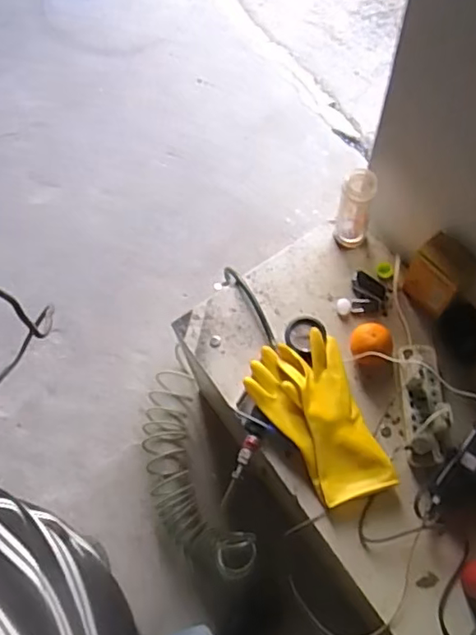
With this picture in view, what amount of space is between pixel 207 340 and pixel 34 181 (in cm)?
84.3

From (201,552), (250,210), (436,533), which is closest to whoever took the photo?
(436,533)

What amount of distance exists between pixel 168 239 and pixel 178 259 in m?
0.074

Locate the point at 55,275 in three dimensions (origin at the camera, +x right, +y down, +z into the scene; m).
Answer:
(-0.442, -0.100, 1.426)

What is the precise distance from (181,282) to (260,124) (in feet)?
1.676

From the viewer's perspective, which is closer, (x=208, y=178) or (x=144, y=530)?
(x=144, y=530)

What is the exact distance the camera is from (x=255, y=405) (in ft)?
2.935

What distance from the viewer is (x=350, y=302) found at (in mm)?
963

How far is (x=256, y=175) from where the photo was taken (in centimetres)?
147.3

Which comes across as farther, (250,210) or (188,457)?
(250,210)

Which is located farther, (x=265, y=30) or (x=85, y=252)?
(x=265, y=30)

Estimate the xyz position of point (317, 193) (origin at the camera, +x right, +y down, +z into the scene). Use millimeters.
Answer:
(197, -305, 1419)

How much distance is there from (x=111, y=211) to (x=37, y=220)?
18.9cm

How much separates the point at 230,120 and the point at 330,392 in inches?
37.26

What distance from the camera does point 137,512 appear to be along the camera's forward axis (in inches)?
45.71

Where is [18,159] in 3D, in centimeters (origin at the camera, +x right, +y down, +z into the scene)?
(-58.2, -41.8, 157.0)

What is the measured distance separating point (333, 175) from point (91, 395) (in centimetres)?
78.8

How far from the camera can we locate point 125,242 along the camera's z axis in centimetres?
144.2

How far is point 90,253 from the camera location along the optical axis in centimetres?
144.3

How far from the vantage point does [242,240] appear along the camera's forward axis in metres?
1.381

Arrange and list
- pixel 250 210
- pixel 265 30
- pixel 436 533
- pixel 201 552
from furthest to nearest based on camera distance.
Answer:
1. pixel 265 30
2. pixel 250 210
3. pixel 201 552
4. pixel 436 533

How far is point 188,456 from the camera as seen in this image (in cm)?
119.4

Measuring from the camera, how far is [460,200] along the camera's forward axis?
0.841 m
